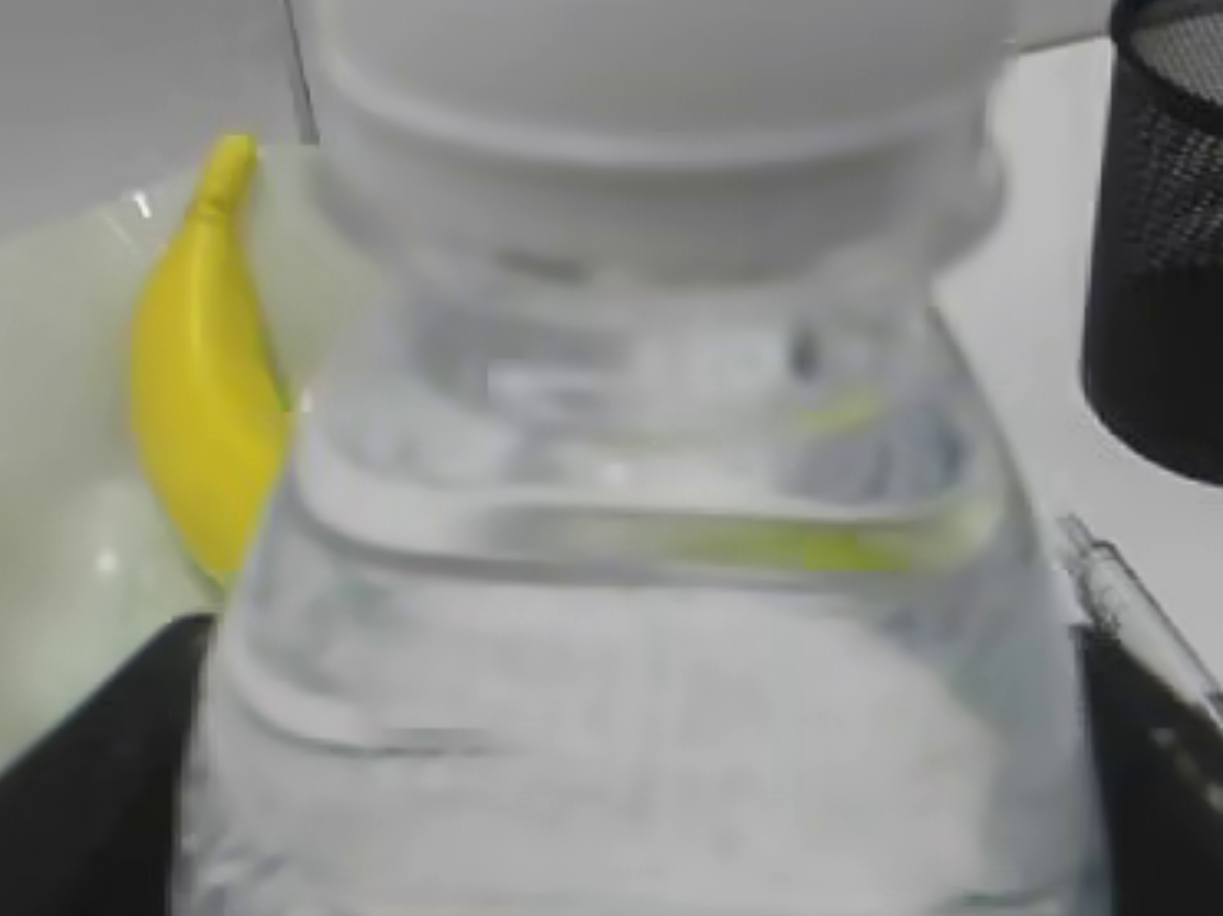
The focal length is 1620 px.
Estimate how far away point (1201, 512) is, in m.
0.377
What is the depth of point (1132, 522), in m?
0.376
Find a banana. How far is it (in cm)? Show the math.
Position in the image: (209, 393)
Edges: (130, 372), (271, 354)
Size in the image = sqrt((271 - 130)**2 + (372 - 354)**2) = 142 px
Real size ~ 3.3 cm
Distance from the camera = focal length * real size / size in the image = 1620 * 3.3 / 142 = 37.6 cm
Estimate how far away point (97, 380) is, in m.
0.405
